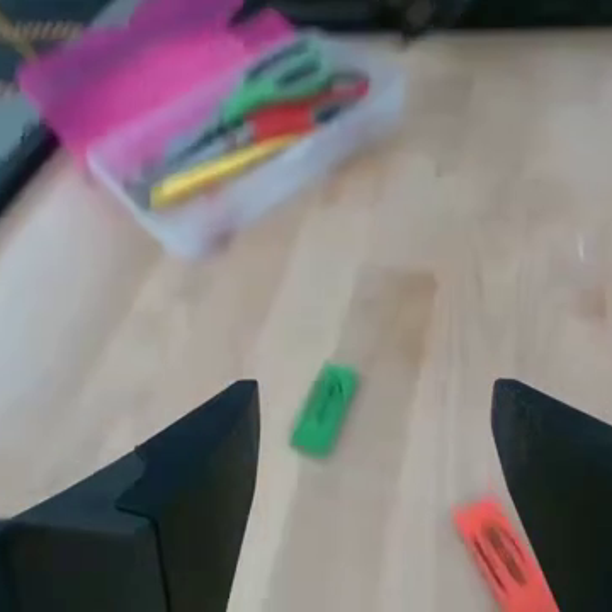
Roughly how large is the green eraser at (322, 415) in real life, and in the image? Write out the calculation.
True size ≈ 4.9 cm
Edges: (308, 452), (343, 365)
Size in pixels = √((343 - 308)² + (452 - 365)²) = 94 px
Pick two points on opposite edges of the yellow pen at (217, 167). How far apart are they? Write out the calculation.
True size ≈ 11.0 cm
Edges: (150, 200), (283, 136)
Size in pixels = √((283 - 150)² + (200 - 136)²) = 148 px
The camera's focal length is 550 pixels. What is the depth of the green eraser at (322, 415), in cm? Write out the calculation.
Distance = focal length × true size / size in pixels = 550 × 4.9 / 94 = 28.7 cm
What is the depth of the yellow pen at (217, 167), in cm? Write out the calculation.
Distance = focal length × true size / size in pixels = 550 × 11.0 / 148 = 40.9 cm
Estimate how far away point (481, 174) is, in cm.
37.4
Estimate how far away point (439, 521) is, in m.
0.24
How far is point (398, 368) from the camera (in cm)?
29.4
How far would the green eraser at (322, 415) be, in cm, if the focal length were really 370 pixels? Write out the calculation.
Distance = focal length × true size / size in pixels = 370 × 4.9 / 94 = 19.3 cm
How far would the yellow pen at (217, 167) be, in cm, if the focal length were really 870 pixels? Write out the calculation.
Distance = focal length × true size / size in pixels = 870 × 11.0 / 148 = 64.7 cm
